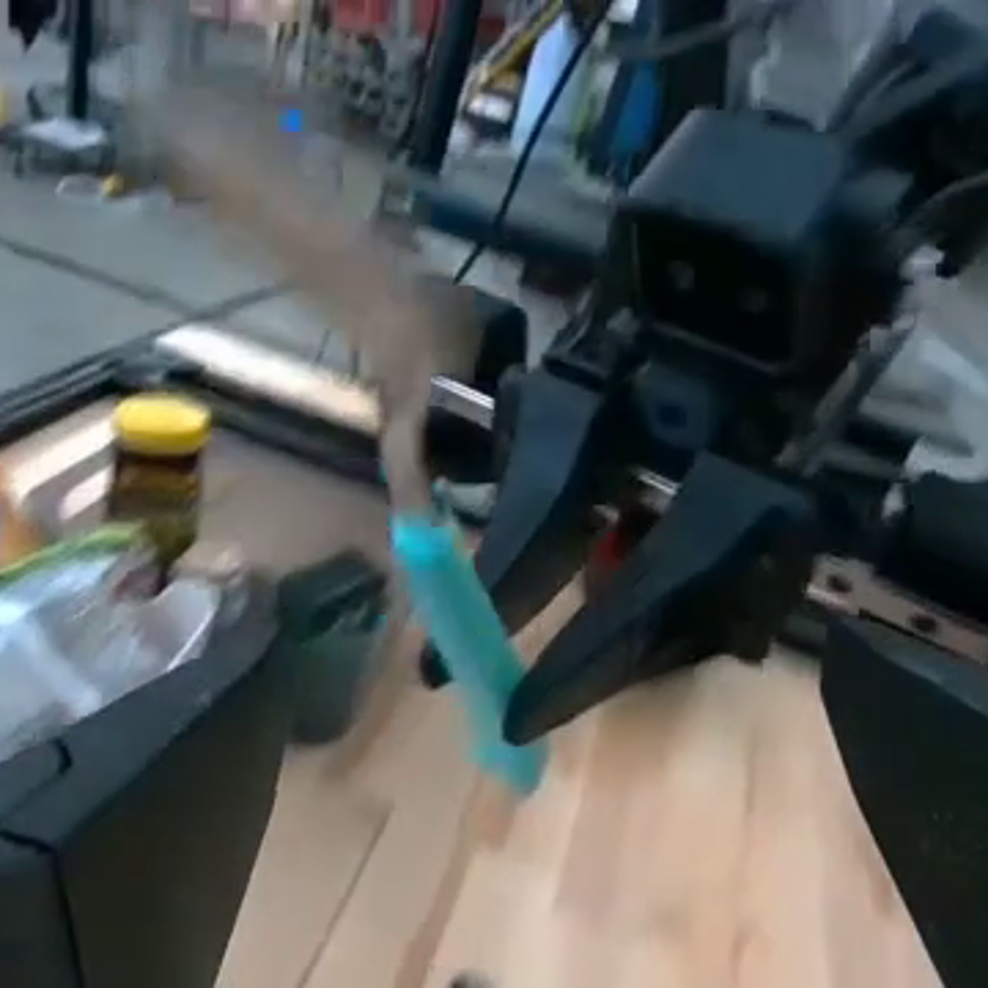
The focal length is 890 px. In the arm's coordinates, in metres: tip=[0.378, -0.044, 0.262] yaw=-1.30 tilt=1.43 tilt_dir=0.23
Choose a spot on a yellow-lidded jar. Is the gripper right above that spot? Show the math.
Yellow-lidded jar: pixel (160, 421)
Where the gripper would land: below the picture
Offset right in the picture ≈ -0.146 m
Offset up in the picture ≈ 0.349 m
Picture right, in the arm's axes = (cos(yaw), sin(yaw)) = (cos(-1.30), sin(-1.30)) = (0.267, -0.964)
Picture up, in the arm's axes = (-sin(yaw), cos(yaw)) = (0.964, 0.267)
Move = offset right · picture right + offset up · picture up = -0.146 · (0.267, -0.964) + 0.349 · (0.964, 0.267) = (0.297, 0.234) m
Target = tip + move = (0.378, -0.044) + (0.297, 0.234) = (0.675, 0.190) m
Length of the move = √(0.297² + 0.234²) = 0.378 m
Lined up (within 0.02 m)? 0.378 ≥ 0.02, so no
